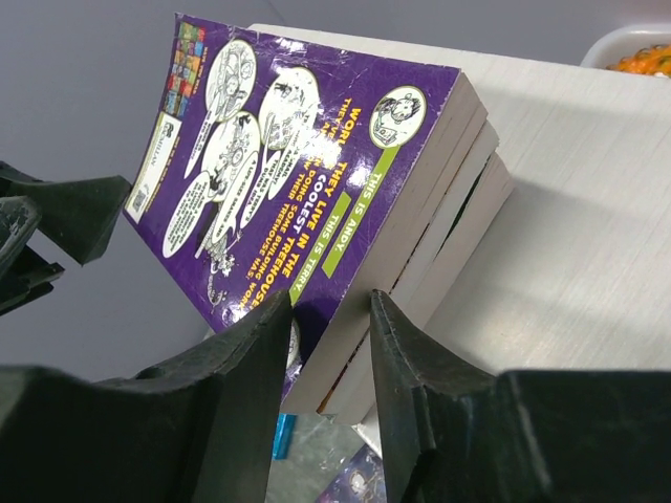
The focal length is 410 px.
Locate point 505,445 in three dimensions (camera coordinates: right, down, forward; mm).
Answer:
(14, 17, 36)

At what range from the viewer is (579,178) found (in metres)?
0.171

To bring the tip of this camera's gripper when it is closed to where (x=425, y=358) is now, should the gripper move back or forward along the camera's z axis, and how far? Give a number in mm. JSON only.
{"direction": "back", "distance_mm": 64}

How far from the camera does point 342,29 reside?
0.676m

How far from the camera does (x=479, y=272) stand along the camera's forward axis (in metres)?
0.181

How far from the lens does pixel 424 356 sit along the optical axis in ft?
0.284

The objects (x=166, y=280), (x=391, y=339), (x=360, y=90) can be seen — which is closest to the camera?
(x=391, y=339)

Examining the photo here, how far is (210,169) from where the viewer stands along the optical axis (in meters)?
0.207

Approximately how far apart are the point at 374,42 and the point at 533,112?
13.1 centimetres

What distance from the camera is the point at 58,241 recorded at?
0.283 metres

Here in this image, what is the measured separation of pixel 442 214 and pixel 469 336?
2.23 inches

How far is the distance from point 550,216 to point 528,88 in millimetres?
71

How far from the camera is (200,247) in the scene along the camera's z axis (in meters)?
0.196

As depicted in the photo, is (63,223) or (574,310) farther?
(63,223)

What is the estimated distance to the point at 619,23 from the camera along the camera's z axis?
422mm

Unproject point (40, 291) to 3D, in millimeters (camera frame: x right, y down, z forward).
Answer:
(-207, 29, 277)

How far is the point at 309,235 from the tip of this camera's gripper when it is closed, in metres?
0.025

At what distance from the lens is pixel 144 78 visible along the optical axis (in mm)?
608

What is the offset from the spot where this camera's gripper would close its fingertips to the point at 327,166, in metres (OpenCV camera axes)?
(-0.001, -0.050, 0.005)

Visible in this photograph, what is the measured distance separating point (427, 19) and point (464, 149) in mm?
504

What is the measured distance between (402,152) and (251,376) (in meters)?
0.084

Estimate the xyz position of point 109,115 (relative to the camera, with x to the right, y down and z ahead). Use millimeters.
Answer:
(-341, -195, 594)

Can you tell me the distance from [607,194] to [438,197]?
7.3cm

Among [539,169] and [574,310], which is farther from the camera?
[539,169]

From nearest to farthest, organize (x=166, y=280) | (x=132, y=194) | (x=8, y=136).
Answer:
(x=132, y=194) → (x=8, y=136) → (x=166, y=280)

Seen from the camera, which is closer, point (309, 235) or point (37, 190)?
point (309, 235)

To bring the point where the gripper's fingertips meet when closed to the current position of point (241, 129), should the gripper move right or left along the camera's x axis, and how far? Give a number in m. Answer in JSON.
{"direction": "left", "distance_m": 0.043}
